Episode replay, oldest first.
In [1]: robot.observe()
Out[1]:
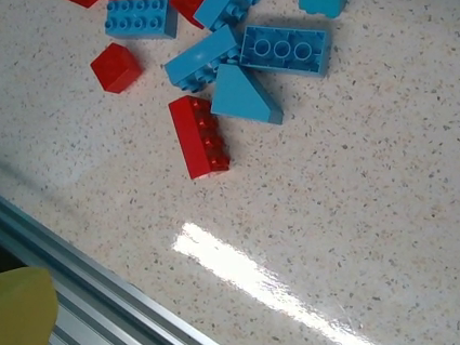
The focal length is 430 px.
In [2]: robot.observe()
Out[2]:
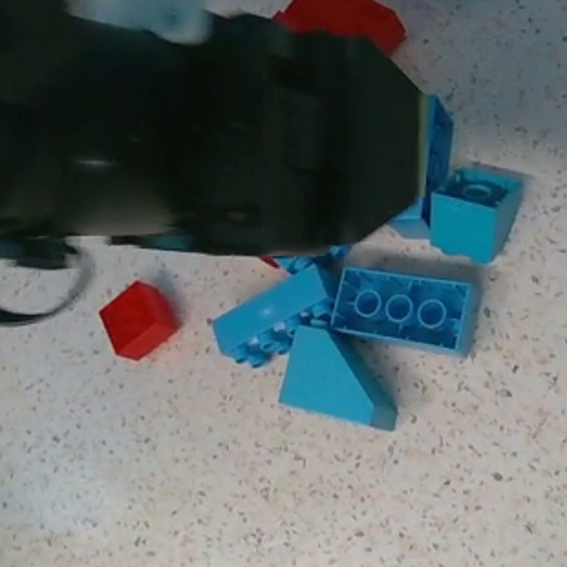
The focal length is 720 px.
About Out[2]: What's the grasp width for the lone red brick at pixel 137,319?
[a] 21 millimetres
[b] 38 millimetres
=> b
